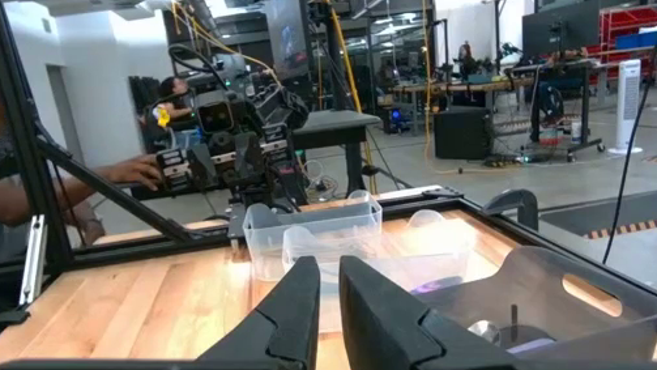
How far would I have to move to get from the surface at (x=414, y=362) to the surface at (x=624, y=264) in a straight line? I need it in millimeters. approx. 2619 mm
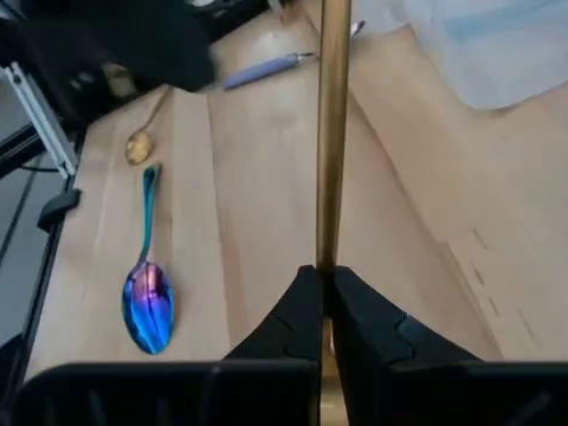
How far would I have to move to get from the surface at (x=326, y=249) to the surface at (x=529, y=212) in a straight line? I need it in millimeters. approx. 154 mm
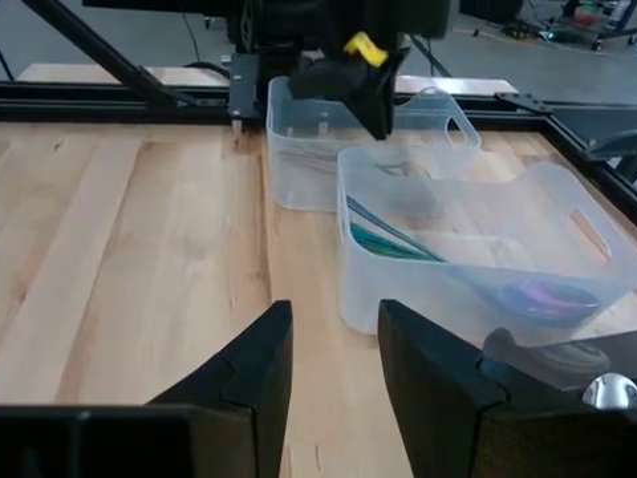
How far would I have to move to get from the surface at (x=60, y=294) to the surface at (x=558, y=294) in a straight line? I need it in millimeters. approx. 351 mm
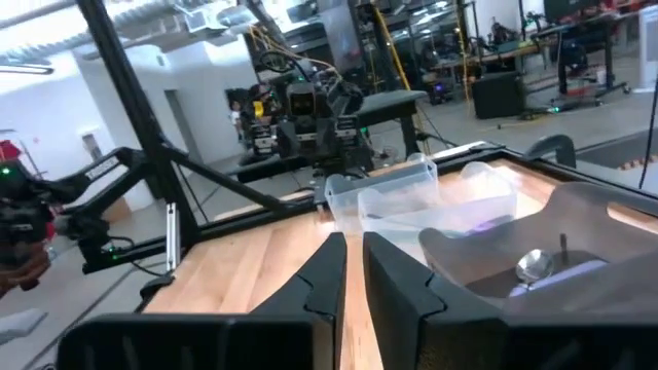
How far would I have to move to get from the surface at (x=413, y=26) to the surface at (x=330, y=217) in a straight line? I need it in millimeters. approx. 4725 mm
